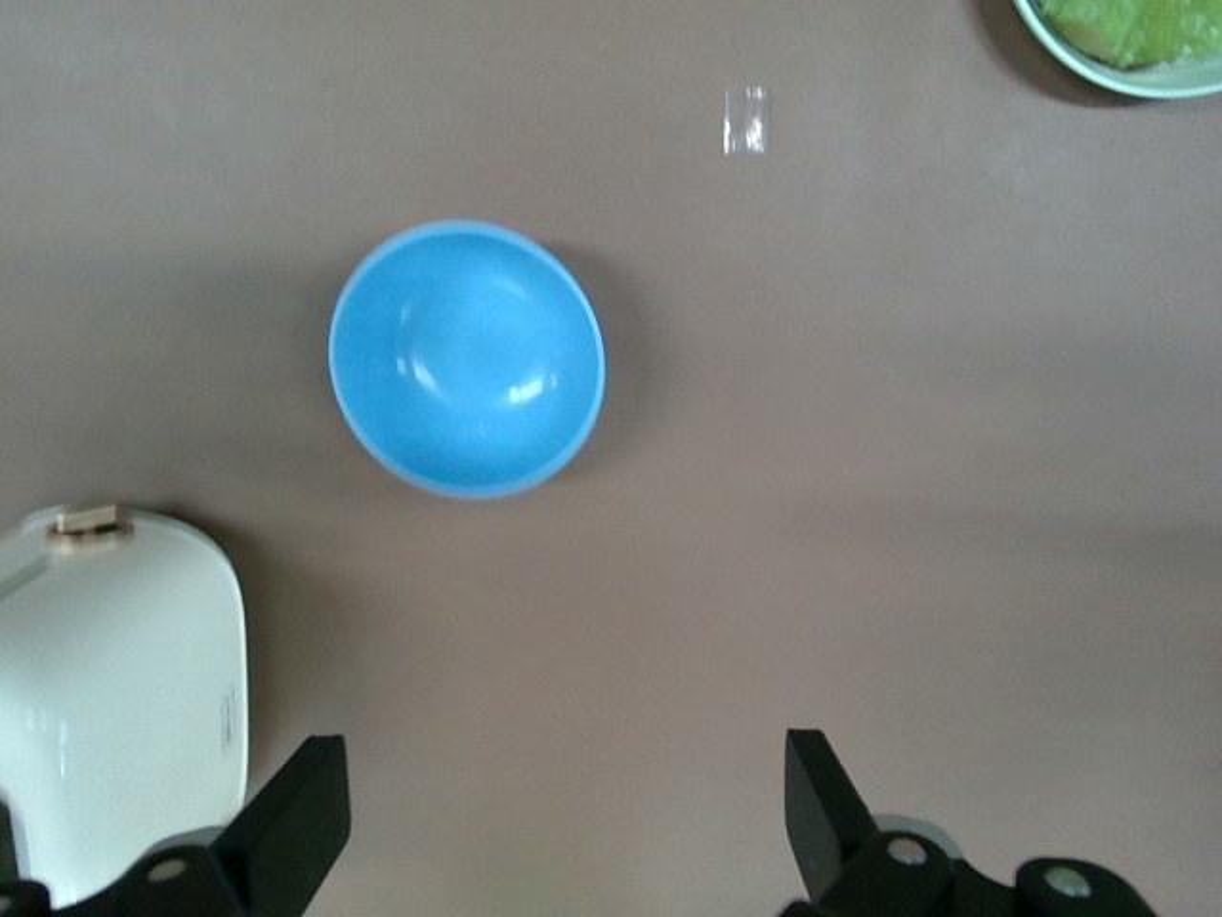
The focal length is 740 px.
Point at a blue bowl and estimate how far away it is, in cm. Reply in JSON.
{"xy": [468, 363], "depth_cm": 41.0}
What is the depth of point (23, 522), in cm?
44.8
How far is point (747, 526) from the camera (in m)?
0.453
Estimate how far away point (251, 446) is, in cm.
43.4
